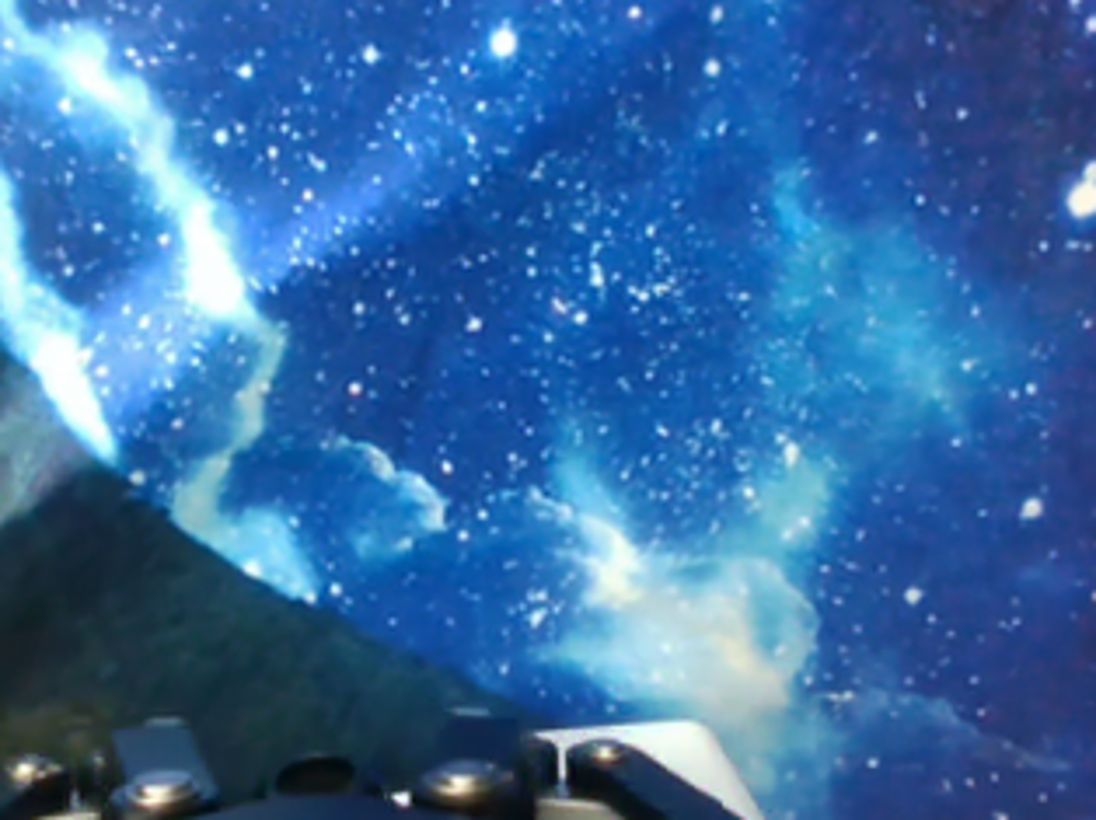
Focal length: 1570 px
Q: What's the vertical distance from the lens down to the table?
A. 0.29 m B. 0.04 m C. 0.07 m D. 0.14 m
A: A. 0.29 m
